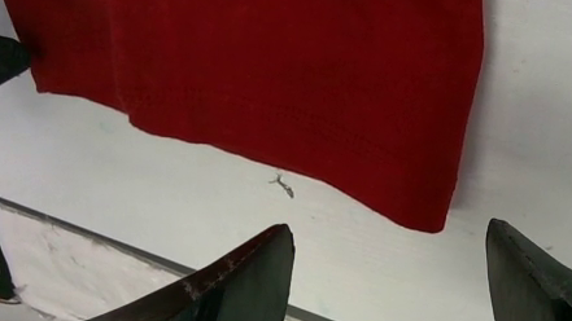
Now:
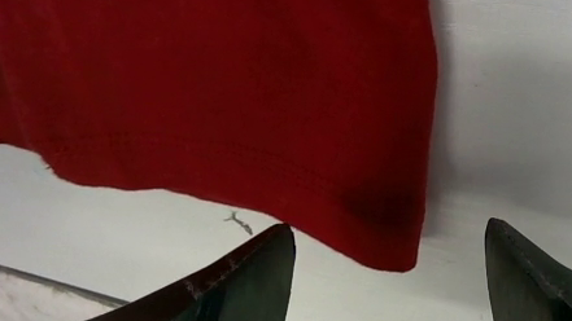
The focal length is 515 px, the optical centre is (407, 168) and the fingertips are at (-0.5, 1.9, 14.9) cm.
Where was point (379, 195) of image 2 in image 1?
[418, 161]
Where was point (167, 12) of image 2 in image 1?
out of view
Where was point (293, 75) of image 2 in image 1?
[357, 50]
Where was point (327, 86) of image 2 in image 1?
[385, 61]
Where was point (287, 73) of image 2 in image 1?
[352, 47]
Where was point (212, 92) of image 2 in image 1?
[283, 60]
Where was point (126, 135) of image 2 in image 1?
[201, 91]
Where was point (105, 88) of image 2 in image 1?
[190, 48]
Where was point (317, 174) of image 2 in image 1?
[364, 138]
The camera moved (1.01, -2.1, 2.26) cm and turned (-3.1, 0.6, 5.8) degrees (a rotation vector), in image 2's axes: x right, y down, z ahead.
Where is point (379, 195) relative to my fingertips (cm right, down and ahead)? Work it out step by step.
In image 1: (418, 161)
Lens distortion: small
Corrected for the turn = (418, 161) rotated by (3.1, -0.6, -5.8) degrees = (410, 132)
Disparity in y = 132 - 195 = -63 px
Pixels from centre = 132 - 168 = -36 px
Depth = (focal length * move down - pixels from centre * move ahead) / disparity = (515 * (-2.1) - (-36) * 2.26) / (-63) = (-1081.5 - (-81.36)) / (-63) = -1000.14 / (-63) = 15.9 cm
Right of the camera = (x - centre x) * depth / focal length = (379 - 407) * 15.9 / 515 = -0.9 cm
Down from the camera = (y - centre y) * depth / focal length = (195 - 168) * 15.9 / 515 = 0.8 cm
Offset = (right, down, depth) - fingertips = (-0.9, 0.8, 15.9) - (-0.5, 1.9, 14.9) = (-0.4, -1.1, 1.0) cm
Between the fingers? maybe
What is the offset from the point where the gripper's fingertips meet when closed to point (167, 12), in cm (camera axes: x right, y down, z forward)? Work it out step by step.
In image 1: out of view, so can't triangulate
Depth: about 14.8 cm
Right of the camera = (x - centre x) * depth / focal length = (167 - 407) * 14.8 / 515 = -6.9 cm
Down from the camera = (y - centre y) * depth / focal length = (12 - 168) * 14.8 / 515 = -4.5 cm
Offset = (right, down, depth) - fingertips = (-6.9, -4.5, 14.8) - (-0.5, 1.9, 14.9) = (-6.4, -6.4, -0.1) cm
Between the fingers? no
